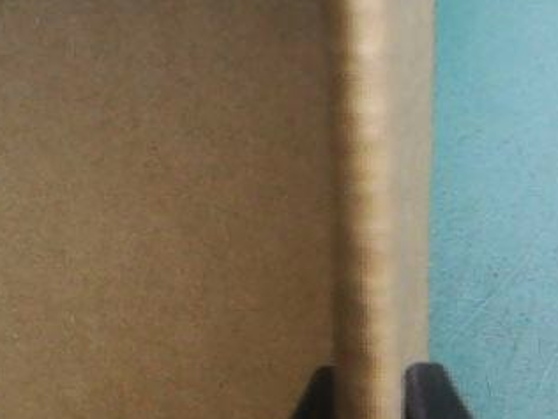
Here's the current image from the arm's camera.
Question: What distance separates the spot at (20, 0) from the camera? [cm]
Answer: 16.6

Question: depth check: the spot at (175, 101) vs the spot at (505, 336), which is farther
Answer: spot at (505, 336)

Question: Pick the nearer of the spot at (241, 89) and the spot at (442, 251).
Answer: spot at (241, 89)

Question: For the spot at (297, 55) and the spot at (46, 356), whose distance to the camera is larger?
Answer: spot at (46, 356)

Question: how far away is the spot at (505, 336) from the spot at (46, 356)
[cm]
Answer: 29.0

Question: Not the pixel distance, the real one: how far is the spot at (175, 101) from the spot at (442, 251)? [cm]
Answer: 30.2

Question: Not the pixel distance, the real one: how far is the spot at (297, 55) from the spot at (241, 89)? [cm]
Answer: 1.2

